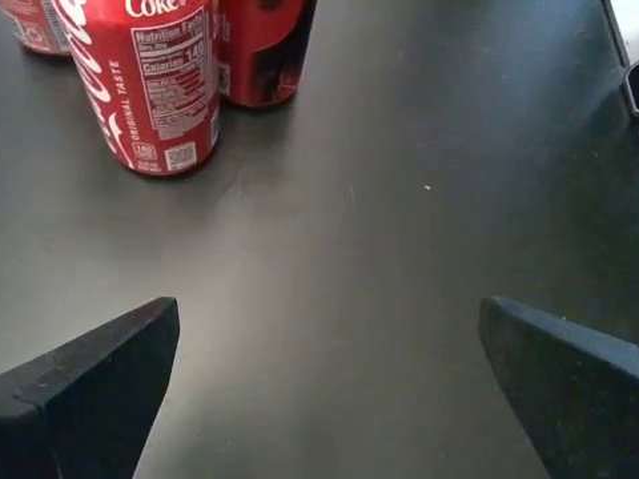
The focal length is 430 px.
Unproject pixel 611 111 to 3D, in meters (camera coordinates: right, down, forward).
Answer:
(0.224, -0.099, 0.344)

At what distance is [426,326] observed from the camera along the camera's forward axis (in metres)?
0.241

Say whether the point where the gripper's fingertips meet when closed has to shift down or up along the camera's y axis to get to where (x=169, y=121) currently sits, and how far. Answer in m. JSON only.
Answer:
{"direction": "up", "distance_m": 0.077}

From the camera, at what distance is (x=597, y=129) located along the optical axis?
0.332m

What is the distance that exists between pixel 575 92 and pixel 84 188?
14.08 inches

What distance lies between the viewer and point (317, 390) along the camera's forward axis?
0.708ft

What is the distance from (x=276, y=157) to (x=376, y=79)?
10.2 centimetres

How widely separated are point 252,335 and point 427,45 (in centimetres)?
25.6

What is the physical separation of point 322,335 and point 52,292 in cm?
13.9

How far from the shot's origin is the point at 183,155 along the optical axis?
230 millimetres

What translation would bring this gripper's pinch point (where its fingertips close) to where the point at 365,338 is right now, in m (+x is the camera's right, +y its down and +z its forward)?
(0.021, 0.033, 0.122)

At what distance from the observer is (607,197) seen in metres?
0.307

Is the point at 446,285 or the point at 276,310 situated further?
the point at 446,285

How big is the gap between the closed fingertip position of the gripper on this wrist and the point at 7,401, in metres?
0.071

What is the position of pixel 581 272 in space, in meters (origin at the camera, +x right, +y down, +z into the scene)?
(0.162, 0.020, 0.277)

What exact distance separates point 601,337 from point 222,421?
0.168 m

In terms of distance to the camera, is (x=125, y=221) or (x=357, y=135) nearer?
(x=125, y=221)

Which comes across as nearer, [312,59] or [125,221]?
[125,221]

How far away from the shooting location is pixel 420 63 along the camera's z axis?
324 millimetres

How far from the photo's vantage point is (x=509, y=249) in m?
0.273

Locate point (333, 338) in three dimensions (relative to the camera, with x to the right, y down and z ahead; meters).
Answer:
(0.007, 0.052, 0.228)

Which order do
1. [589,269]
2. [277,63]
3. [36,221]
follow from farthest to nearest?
1. [589,269]
2. [277,63]
3. [36,221]

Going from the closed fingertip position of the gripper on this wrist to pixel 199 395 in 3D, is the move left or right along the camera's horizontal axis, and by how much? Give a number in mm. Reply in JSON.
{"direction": "left", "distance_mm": 61}

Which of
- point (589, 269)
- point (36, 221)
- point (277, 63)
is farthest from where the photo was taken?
point (589, 269)

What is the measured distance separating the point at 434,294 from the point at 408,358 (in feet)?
0.135

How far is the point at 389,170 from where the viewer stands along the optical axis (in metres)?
0.279

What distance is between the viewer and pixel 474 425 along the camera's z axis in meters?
0.225
